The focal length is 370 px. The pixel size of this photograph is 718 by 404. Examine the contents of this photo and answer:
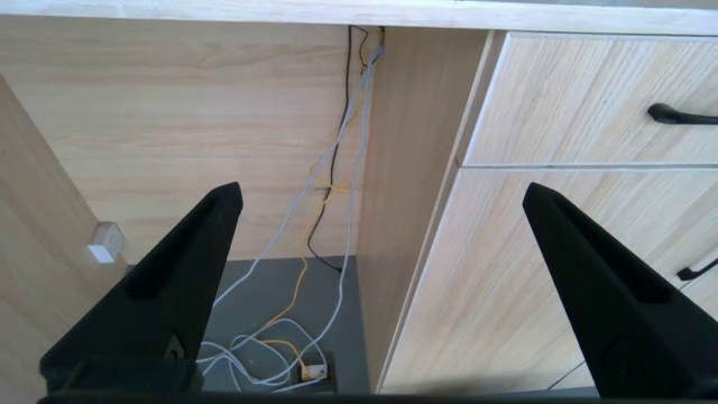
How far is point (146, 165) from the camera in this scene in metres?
0.886

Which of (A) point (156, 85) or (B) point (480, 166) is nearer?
(B) point (480, 166)

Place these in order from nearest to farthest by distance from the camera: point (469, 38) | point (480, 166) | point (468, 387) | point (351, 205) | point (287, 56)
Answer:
point (469, 38)
point (480, 166)
point (287, 56)
point (468, 387)
point (351, 205)

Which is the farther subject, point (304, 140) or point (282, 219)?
point (282, 219)

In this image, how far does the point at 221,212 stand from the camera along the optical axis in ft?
0.371

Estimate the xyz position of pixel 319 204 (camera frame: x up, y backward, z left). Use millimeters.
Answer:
(33, -1016, 96)

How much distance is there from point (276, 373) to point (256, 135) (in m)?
0.604

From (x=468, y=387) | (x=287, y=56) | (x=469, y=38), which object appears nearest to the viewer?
(x=469, y=38)

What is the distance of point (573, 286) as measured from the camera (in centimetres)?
10.1

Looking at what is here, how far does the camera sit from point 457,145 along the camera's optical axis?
35.9cm

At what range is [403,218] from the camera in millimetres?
565

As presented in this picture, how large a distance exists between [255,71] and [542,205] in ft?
2.391

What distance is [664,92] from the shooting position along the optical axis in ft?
1.046

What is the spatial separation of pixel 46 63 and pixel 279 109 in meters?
0.430

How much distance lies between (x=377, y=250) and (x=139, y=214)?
2.185 ft

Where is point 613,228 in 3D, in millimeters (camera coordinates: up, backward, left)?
(-13, -481, -336)

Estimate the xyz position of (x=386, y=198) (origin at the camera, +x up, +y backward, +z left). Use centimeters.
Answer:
(3.4, -67.3, -5.8)

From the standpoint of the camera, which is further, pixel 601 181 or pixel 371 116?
pixel 371 116

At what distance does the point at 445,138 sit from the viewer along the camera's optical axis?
1.242ft

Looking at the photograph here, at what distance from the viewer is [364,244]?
974mm

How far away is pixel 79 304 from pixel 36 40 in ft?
1.937

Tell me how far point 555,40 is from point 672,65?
113mm

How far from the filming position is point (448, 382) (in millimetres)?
784
